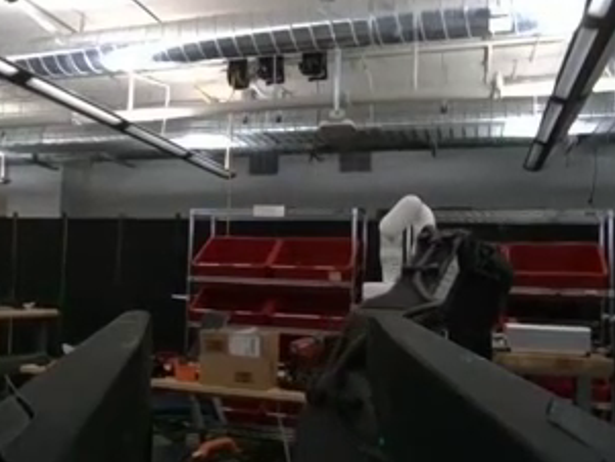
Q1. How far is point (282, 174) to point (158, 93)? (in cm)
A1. 116

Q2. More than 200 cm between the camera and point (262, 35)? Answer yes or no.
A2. yes

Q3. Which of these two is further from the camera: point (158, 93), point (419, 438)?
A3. point (158, 93)

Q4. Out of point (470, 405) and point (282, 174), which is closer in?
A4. point (470, 405)

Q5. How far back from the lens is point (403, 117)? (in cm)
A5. 474

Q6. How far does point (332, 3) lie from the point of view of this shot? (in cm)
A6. 368

